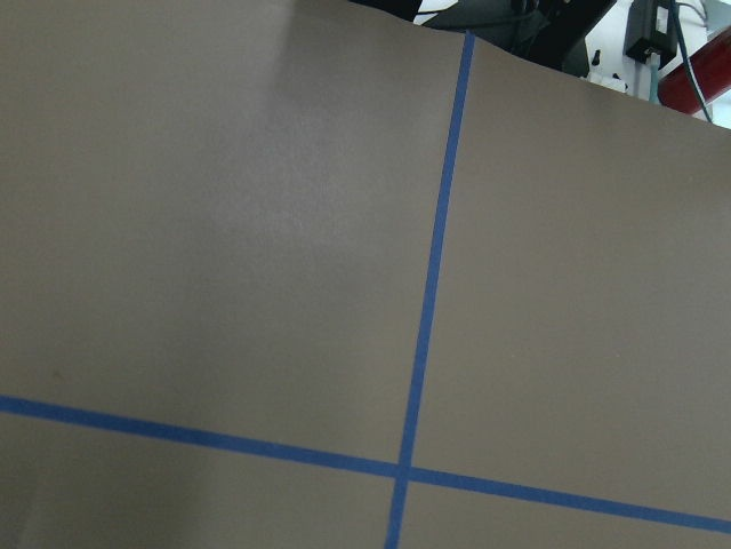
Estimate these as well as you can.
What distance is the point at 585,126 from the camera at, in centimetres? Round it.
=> Somewhere near 52 centimetres.
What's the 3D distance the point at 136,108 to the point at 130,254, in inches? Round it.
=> That's roughly 5 inches.
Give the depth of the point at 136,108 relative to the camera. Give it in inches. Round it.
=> It's roughly 16 inches from the lens.
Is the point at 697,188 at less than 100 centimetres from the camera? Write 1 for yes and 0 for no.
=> 1
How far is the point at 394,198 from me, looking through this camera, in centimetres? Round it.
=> About 44 centimetres.
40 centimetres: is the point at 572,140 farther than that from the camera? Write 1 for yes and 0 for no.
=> 1
